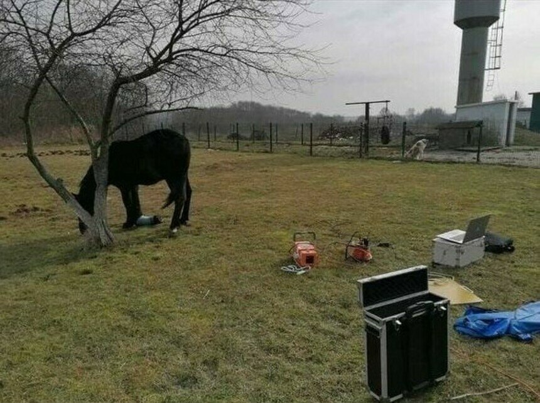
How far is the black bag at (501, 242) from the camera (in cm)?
479.3
